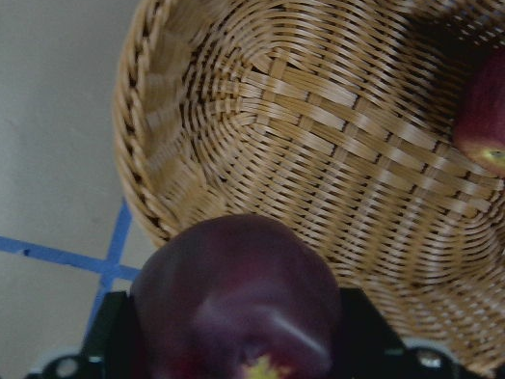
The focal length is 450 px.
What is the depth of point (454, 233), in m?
0.321
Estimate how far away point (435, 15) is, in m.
0.292
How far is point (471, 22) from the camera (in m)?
0.288
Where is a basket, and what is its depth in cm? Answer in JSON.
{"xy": [293, 109], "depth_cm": 29.8}
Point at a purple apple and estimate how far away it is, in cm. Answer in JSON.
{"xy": [234, 297], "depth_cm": 11.3}
